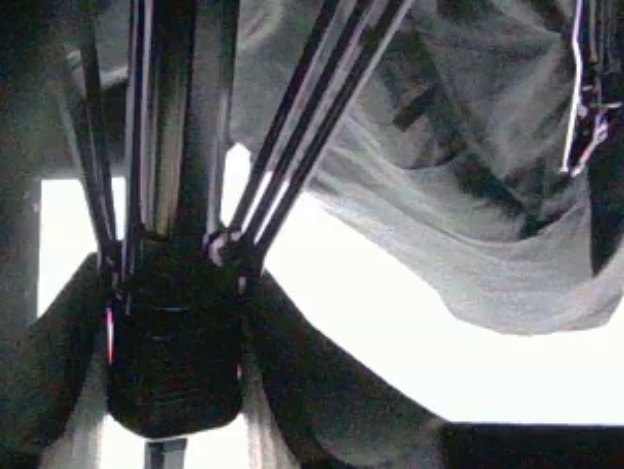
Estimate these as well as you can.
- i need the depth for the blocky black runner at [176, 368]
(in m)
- 0.129 metres
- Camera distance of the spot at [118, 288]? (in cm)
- 12.3 centimetres
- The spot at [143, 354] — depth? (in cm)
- 12.6 centimetres
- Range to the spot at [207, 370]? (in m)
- 0.131 metres
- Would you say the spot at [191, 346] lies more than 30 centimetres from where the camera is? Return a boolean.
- False
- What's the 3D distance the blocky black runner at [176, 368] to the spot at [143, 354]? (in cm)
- 0.6 centimetres
